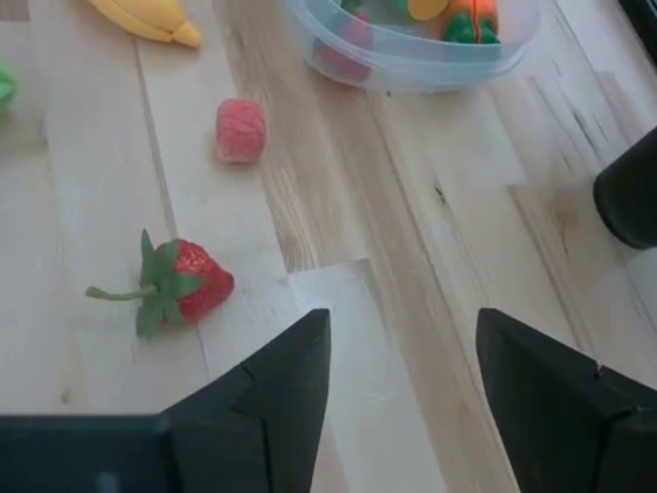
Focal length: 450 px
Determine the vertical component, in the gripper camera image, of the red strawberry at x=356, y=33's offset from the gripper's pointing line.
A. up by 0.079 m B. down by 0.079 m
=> A.
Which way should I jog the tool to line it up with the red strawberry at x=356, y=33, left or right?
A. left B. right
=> A.
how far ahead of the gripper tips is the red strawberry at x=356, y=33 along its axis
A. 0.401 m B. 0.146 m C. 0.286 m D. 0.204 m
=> B.
